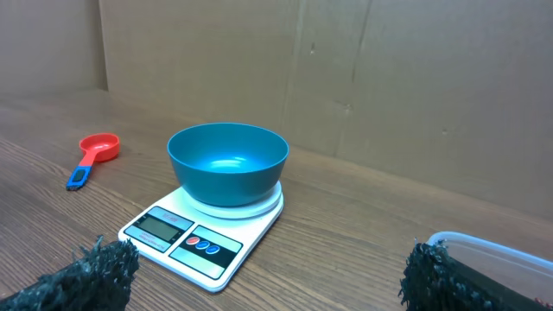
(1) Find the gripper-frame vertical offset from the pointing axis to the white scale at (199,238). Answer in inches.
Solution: The gripper should go 6.3 in down.
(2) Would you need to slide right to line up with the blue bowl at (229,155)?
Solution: no
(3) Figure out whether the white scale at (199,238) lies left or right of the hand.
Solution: The answer is left.
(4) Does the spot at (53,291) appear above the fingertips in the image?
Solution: No.
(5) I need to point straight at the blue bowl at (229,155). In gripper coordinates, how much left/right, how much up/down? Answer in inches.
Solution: It's 3.1 in left and 5.0 in down.
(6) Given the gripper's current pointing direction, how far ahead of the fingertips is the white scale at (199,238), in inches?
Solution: Around 7.6 in to go.
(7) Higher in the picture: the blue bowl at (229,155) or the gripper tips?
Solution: In the picture, the blue bowl at (229,155) appears higher than the gripper tips.
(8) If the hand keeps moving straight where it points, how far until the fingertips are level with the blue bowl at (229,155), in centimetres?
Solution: That'd be 35.6 cm.
